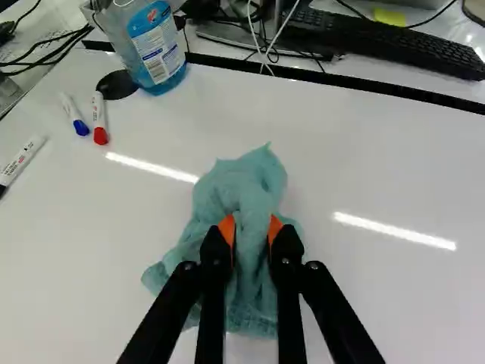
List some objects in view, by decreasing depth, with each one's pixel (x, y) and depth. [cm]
- black cable: [73, 40]; 44.6 cm
- yellow sticky note: [395, 18]; 44.3 cm
- black keyboard: [341, 32]; 35.9 cm
- black cable: [261, 11]; 34.4 cm
- blue liquid bottle: [148, 48]; 27.8 cm

